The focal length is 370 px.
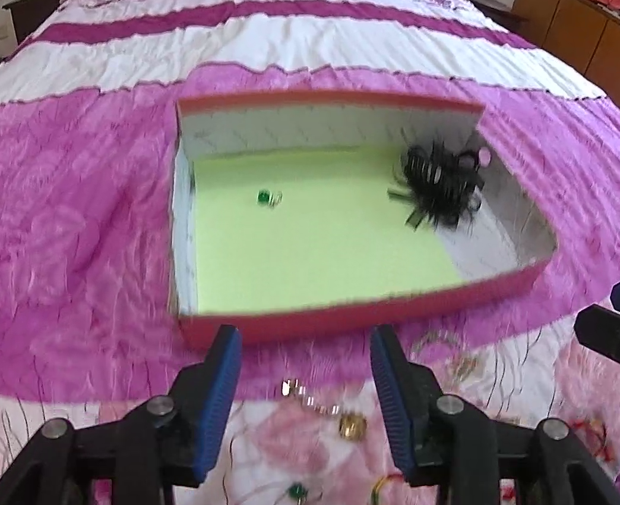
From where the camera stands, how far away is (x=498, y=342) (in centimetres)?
24.0

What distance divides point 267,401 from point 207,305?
75 mm

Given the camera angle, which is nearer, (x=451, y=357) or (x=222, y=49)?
(x=451, y=357)

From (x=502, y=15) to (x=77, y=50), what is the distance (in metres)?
1.948

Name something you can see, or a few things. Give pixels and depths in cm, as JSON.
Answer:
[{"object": "bed", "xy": [29, 237], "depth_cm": 23.1}]

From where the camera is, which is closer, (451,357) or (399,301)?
(399,301)

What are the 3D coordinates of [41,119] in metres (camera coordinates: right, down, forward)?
(-0.341, -0.168, 0.348)

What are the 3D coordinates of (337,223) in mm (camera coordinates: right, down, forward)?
(22, -23, 292)

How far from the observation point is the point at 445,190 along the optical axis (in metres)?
0.296

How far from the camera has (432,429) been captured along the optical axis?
0.068 metres

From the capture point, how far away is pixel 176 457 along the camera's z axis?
0.061 m

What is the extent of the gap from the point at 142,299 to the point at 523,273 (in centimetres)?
26.7

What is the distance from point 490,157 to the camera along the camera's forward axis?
309mm

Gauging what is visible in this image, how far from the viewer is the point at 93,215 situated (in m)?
0.252

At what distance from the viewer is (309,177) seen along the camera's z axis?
31.8cm

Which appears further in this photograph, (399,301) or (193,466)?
(399,301)

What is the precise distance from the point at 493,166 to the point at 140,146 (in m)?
0.328

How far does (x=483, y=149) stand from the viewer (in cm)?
31.4
